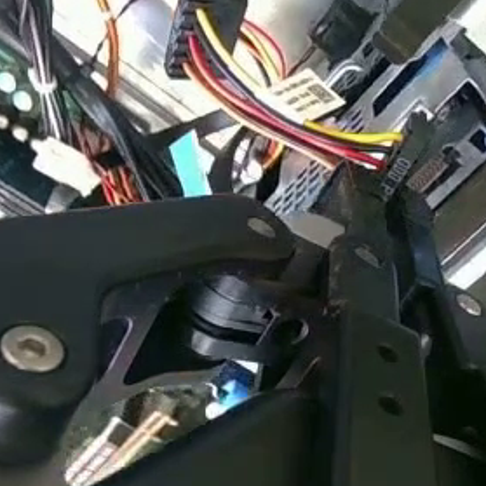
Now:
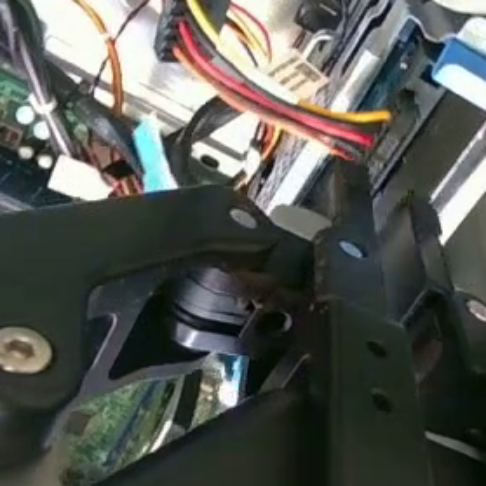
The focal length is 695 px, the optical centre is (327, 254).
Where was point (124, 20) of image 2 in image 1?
[127, 0]
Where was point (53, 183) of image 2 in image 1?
[38, 164]
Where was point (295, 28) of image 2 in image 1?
[307, 43]
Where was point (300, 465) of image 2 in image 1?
on the gripper
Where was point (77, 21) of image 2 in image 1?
out of view
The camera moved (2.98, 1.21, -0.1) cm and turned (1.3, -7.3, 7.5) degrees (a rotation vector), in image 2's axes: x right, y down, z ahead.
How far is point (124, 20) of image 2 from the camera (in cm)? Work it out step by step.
In image 1: (127, 0)
Lens distortion: small
With the camera's turn undone = (127, 0) rotated by (-1.3, 7.3, -7.5) degrees = (192, 47)
Disparity in x = 192 − 124 = 68 px
Pixels from centre = 192 − 327 = -135 px
Depth = (focal length × move right − pixels from centre × move ahead) ÷ disparity = (695 × 2.98 − (-135) × (-0.1)) ÷ 68 = (2071.1 − 13.5) ÷ 68 = 2057.6 ÷ 68 = 30.3 cm
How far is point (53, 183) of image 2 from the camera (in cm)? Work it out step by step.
In image 1: (38, 164)
Lens distortion: small
With the camera's turn undone = (38, 164) rotated by (-1.3, 7.3, -7.5) degrees = (130, 215)
Disparity in x = 130 − 53 = 77 px
Pixels from centre = 130 − 327 = -197 px
Depth = (focal length × move right − pixels from centre × move ahead) ÷ disparity = (695 × 2.98 − (-197) × (-0.1)) ÷ 77 = (2071.1 − 19.7) ÷ 77 = 2051.4 ÷ 77 = 26.6 cm
